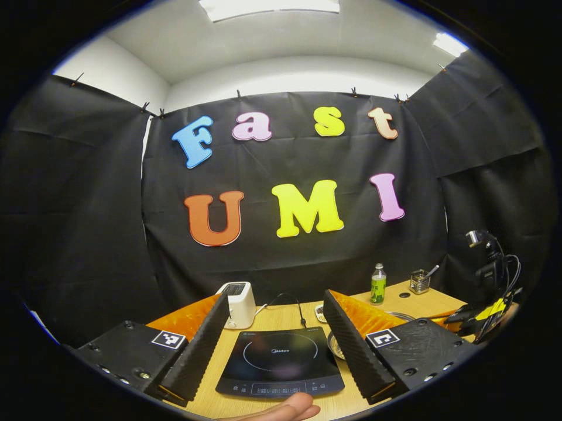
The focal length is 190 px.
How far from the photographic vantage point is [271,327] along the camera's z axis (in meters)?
0.576

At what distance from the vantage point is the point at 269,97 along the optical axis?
3.382 ft

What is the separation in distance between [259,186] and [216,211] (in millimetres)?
262

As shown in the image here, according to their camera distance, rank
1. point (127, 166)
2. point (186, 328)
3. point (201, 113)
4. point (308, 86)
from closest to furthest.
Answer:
point (186, 328)
point (127, 166)
point (201, 113)
point (308, 86)

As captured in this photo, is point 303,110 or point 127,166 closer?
point 127,166

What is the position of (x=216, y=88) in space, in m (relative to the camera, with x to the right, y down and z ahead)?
(-0.640, -1.390, 1.410)

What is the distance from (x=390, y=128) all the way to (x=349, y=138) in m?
0.347

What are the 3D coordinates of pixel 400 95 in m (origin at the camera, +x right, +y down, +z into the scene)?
(1.038, -1.145, 1.064)

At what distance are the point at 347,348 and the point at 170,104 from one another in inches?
88.75

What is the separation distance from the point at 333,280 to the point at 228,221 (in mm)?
648

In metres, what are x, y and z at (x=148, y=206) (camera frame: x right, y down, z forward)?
(-0.757, -0.032, 0.876)

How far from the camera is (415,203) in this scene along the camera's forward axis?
0.921 m

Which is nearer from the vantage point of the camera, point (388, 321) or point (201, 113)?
point (388, 321)

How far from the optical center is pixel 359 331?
76 mm

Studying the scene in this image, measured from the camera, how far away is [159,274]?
80.7 cm

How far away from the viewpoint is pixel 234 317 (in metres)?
0.538

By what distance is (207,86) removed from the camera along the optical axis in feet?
4.683

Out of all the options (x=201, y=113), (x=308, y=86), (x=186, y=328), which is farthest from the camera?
(x=308, y=86)

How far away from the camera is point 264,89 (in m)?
1.356

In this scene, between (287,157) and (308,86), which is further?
(308,86)

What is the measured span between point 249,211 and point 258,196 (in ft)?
0.324

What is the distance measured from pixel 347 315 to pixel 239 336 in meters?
0.585

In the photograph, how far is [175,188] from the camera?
92.1 cm
